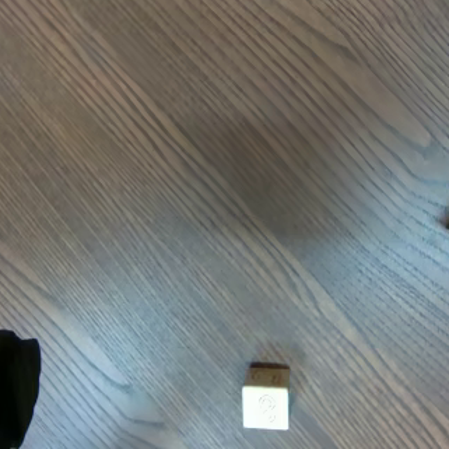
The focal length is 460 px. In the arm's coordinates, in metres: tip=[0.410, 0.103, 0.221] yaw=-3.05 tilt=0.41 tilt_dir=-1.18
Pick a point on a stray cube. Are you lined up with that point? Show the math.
Stray cube: pixel (265, 390)
Spot straight below the gripper: (286, 226)
Error right in the image ≈ -0.011 m
Error up in the image ≈ -0.107 m
Image right, in the arm's axes = (cos(yaw), sin(yaw)) = (cos(-3.05), sin(-3.05)) = (-0.996, -0.091)
Image up, in the arm's axes = (-sin(yaw), cos(yaw)) = (0.091, -0.996)
Move = error right × image right + error up × image up = -0.011 × (-0.996, -0.091) + (-0.107) × (0.091, -0.996) = (0.001, 0.108) m
Target = tip + move = (0.410, 0.103) + (0.001, 0.108) = (0.411, 0.211) m
Length of the move = √(0.001² + 0.108²) = 0.108 m
Lined up (within 0.02 m)? 0.108 ≥ 0.02, so no
